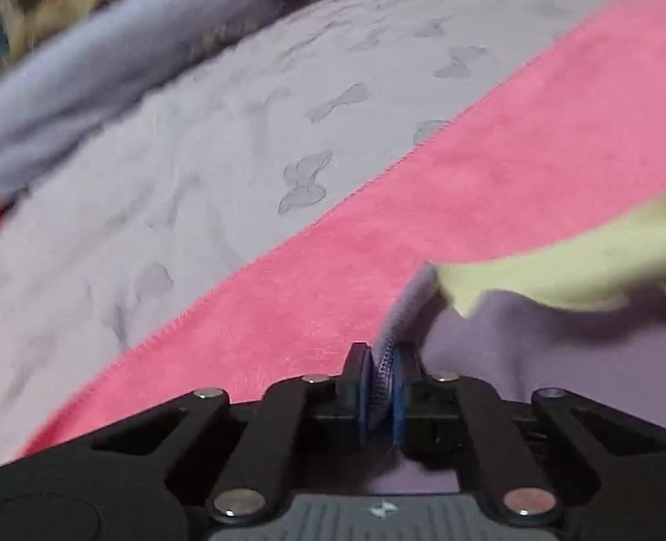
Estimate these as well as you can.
[request] How much distance lies between the spot at column 353, row 257 and the spot at column 84, row 3, point to point? Give it in millimetres. Use a full sentence.
[reply] From the spot at column 353, row 257 to the spot at column 84, row 3 it is 1419 millimetres.
[request] Estimate the distance between the camera and the spot at column 84, row 3. Give it in millimetres. Use a full sentence.
[reply] The photo places the spot at column 84, row 3 at a depth of 1144 millimetres.
[request] The spot at column 184, row 18 is how far from the camera? Give it in millimetres. Use a full sentence.
[reply] Measured from the camera, the spot at column 184, row 18 is 622 millimetres away.
[request] Which one is more distant from the lens: the spot at column 321, row 25 or the spot at column 630, row 160? Use a full sentence.
[reply] Of the spot at column 321, row 25 and the spot at column 630, row 160, the one with the larger depth is the spot at column 321, row 25.
[request] Depth reading at the spot at column 278, row 319? Give it in millimetres. Use a full sentence.
[reply] Measured from the camera, the spot at column 278, row 319 is 179 millimetres away.
[request] Would you say the spot at column 353, row 257 lies more than 100 millimetres from where the camera is?
[reply] Yes
